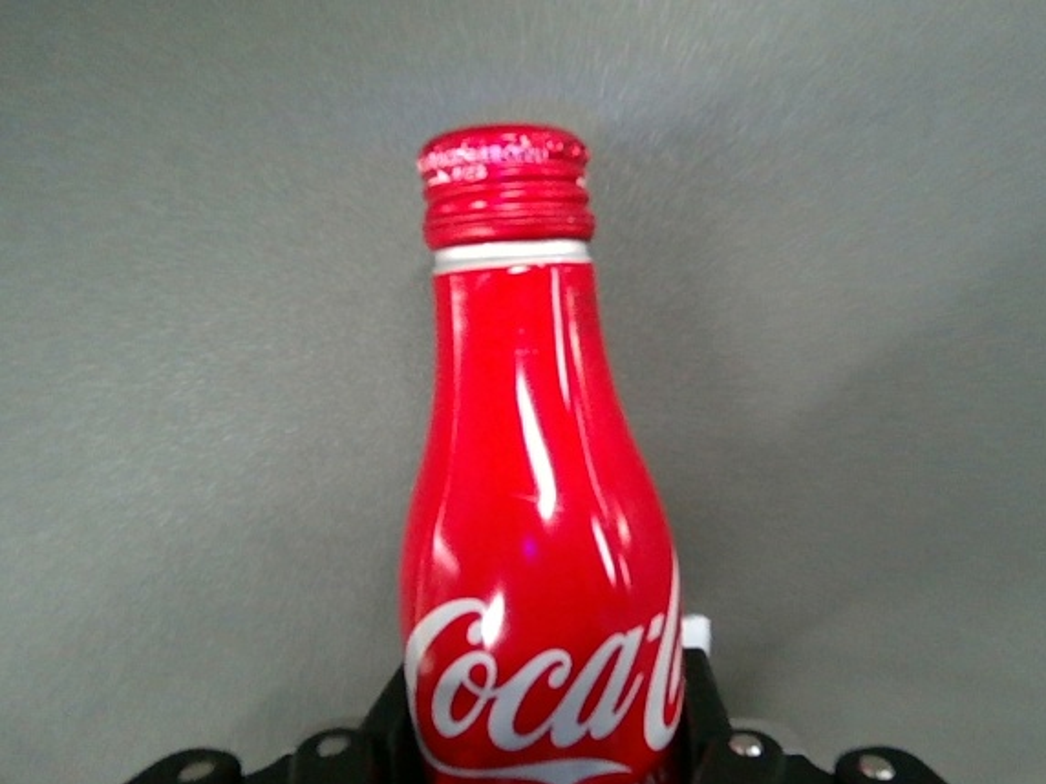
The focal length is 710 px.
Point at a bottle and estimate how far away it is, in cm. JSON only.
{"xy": [538, 603], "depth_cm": 10.8}
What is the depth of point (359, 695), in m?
0.169
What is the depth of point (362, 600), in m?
0.165
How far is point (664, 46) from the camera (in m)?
0.144
